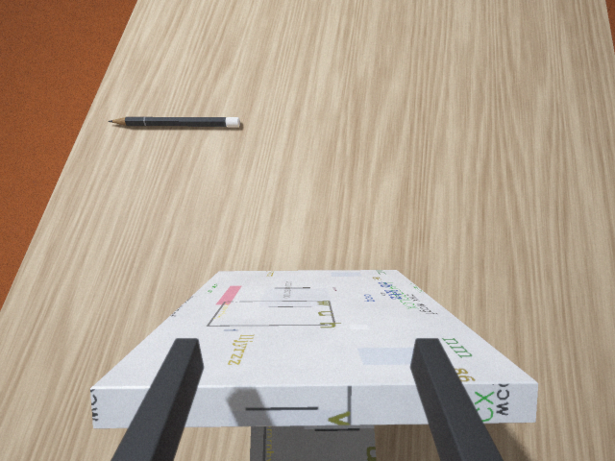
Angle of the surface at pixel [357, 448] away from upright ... 90°
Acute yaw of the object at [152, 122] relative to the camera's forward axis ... 88°
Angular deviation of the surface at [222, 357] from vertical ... 25°
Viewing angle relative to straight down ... 19°
